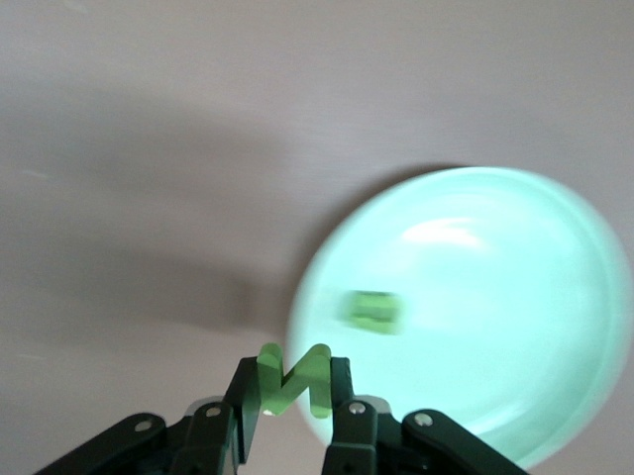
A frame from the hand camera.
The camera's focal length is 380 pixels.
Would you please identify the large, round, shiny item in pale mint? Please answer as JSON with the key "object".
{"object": "plate"}
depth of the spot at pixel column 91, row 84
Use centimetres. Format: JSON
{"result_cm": 19.4}
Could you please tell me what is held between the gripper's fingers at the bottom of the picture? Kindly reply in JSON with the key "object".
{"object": "green piece shaped like a letter N or M"}
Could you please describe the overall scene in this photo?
A black robotic gripper is holding a green letter-shaped piece above a plain greyish surface. Beyond it is a round mint green dish with a small, blurry green item in it. Soft shadows fall across the surface to the left.
